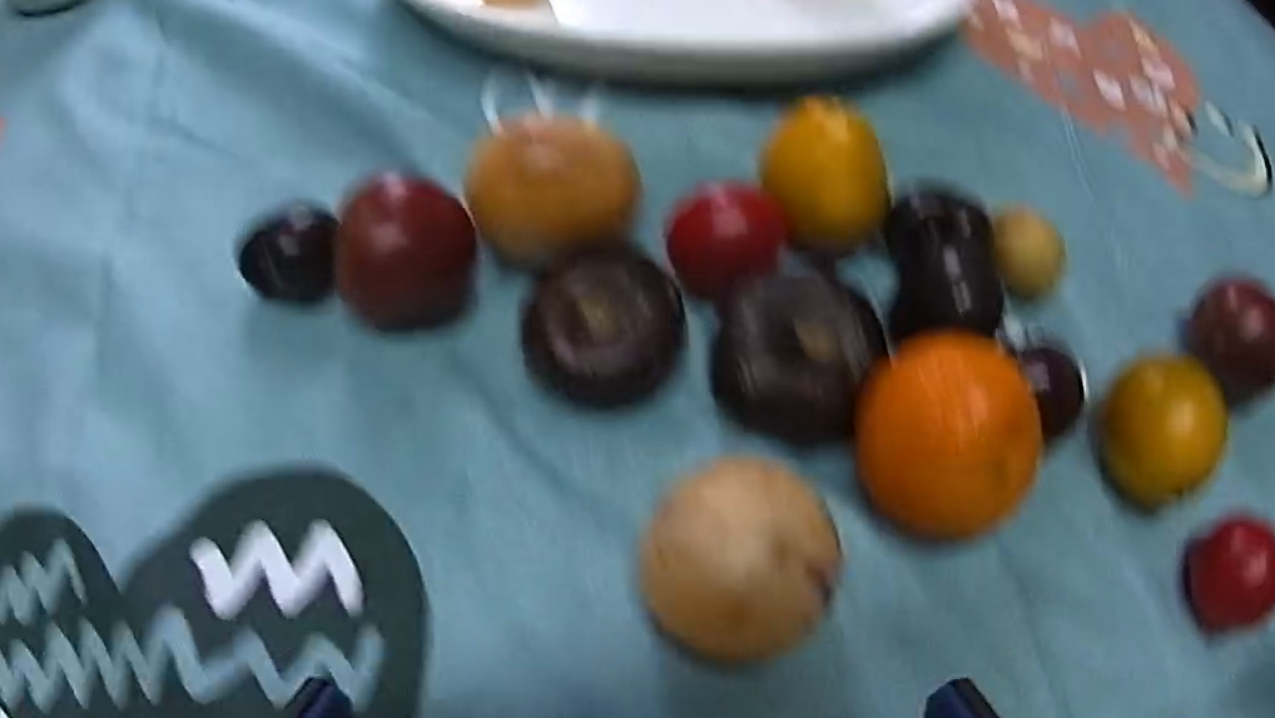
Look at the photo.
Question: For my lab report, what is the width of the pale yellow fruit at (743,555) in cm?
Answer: Approximately 3.8 cm.

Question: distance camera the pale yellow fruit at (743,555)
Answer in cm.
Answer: Around 13.9 cm.

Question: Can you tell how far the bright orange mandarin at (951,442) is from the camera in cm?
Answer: I'd estimate 14.7 cm.

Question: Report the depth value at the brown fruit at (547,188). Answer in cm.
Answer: It's about 17.6 cm away.

